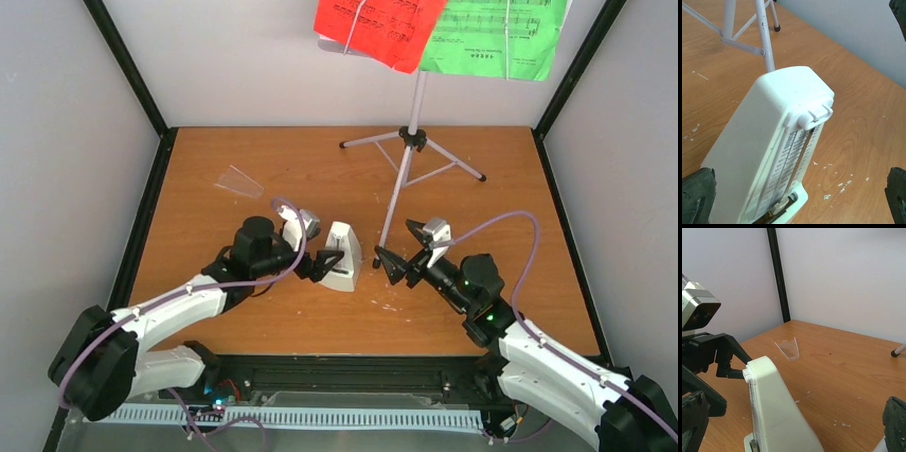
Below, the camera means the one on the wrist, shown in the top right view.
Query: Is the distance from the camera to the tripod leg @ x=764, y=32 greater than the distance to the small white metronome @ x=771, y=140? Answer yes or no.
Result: Yes.
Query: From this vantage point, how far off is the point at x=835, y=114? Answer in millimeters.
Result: 398 mm.
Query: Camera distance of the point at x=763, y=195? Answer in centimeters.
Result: 12.8 cm.
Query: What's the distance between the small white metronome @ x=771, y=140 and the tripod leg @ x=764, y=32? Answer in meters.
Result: 0.198 m.
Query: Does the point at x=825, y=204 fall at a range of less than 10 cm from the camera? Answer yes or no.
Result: No.
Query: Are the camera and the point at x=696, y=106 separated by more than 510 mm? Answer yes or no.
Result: No.
